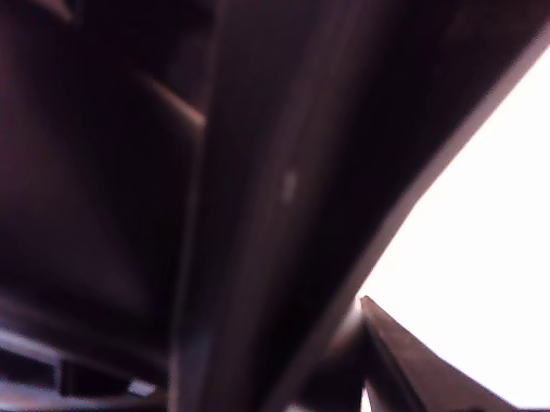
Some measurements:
Which is closer: the spot at (549, 330), the spot at (206, 3)?
Answer: the spot at (206, 3)
Which is closer: the spot at (96, 141), the spot at (423, 255)?
Answer: the spot at (96, 141)
Which is closer: the spot at (545, 324), the spot at (339, 285)?
Answer: the spot at (339, 285)
what is distance of the spot at (110, 356) to the camera
Use cm. No need to be exact.
Answer: 7 centimetres
Say how far the spot at (549, 330) is from the spot at (339, 285). Use cm. No need to be exact.
Answer: 22 centimetres
Next, the distance between the spot at (110, 356) and the spot at (206, 3). Use cm. No need to be exact.
Answer: 6 centimetres
How far is the spot at (96, 141) to the spot at (423, 255) in cm? No need to be exact.
Answer: 25 centimetres
